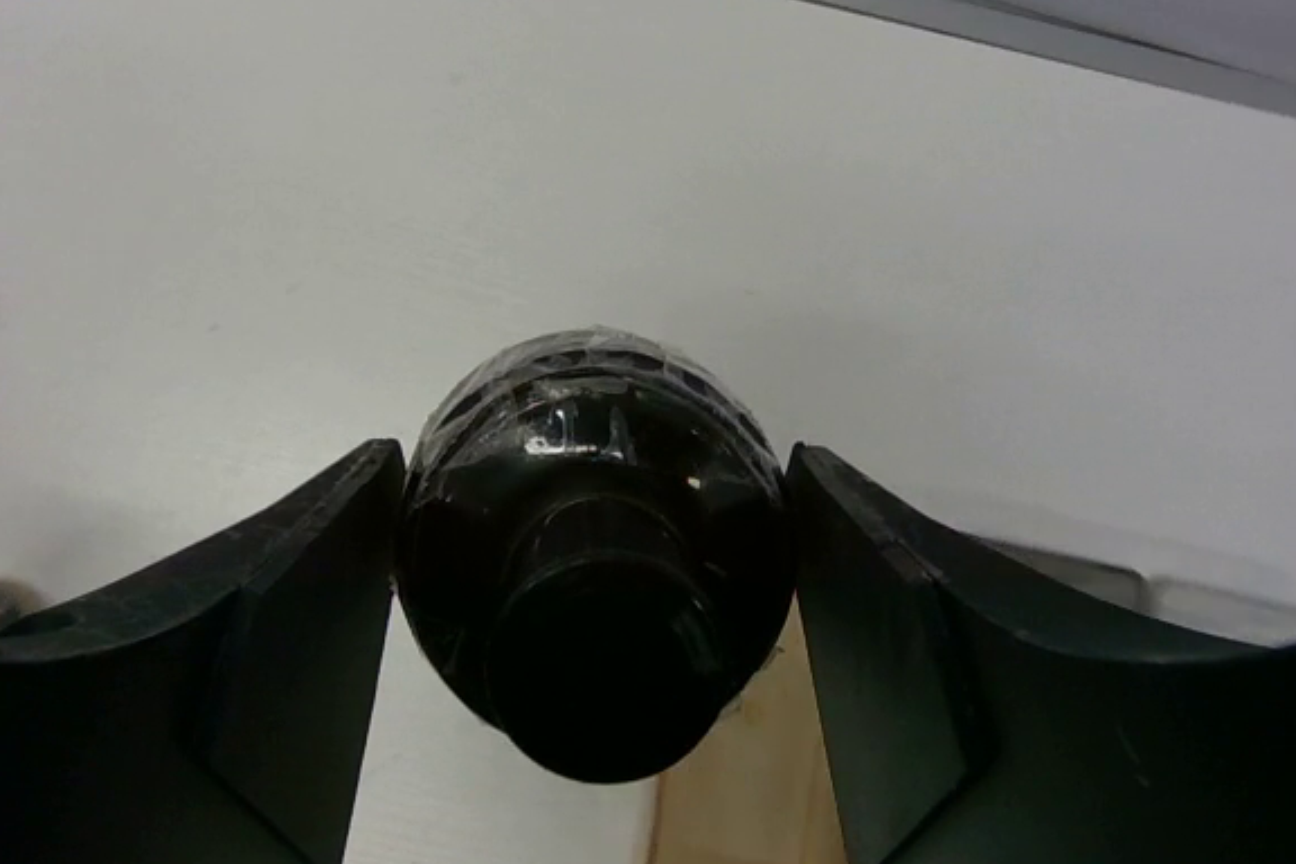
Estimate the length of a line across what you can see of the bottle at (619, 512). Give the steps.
Actual size ≈ 5.5 cm
Opposite edges: (464, 701), (721, 390)
Size in the image = √((721 - 464)² + (701 - 390)²) = 403 px
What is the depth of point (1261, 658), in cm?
4.1
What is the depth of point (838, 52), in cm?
45.6
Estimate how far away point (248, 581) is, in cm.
8.7
